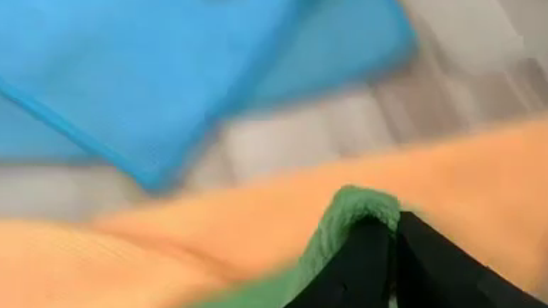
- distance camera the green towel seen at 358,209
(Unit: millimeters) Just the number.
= 101
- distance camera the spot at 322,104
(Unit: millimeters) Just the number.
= 219
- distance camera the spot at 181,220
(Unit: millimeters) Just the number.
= 205
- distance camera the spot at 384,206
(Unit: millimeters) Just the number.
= 99
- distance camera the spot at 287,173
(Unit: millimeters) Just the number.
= 209
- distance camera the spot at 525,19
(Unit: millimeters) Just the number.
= 208
